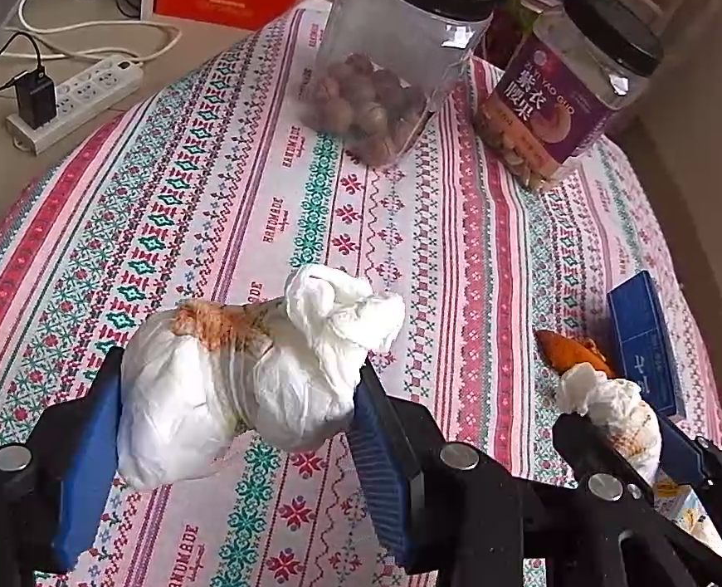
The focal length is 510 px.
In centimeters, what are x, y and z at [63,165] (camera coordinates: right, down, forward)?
(-19.3, -8.3, 28.6)

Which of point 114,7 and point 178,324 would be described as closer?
point 178,324

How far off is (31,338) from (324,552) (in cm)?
19.1

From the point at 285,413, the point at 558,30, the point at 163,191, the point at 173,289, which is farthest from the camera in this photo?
the point at 558,30

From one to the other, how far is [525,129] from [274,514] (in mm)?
347

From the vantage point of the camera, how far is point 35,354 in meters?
0.224

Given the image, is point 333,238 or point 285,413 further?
point 333,238

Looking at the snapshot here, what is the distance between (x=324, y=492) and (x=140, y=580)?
0.339ft

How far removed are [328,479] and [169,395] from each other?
18.1 cm

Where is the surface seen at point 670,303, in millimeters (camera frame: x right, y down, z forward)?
(308, 19, 437)

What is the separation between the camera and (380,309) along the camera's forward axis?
11.0cm

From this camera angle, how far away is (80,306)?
0.248m

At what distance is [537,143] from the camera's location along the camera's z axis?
1.318ft

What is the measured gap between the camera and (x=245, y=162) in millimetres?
345

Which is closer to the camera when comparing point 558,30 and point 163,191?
point 163,191

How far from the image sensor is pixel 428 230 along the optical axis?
1.204 ft

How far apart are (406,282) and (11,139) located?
57.0cm

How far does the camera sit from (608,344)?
386 mm

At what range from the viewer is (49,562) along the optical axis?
5.7 centimetres

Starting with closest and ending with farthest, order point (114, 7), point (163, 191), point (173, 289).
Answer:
point (173, 289), point (163, 191), point (114, 7)

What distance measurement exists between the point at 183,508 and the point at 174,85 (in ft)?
1.018

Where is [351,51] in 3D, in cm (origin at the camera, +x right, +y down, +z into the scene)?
(-0.1, -15.3, 30.2)

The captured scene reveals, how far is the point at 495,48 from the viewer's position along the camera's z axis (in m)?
0.957
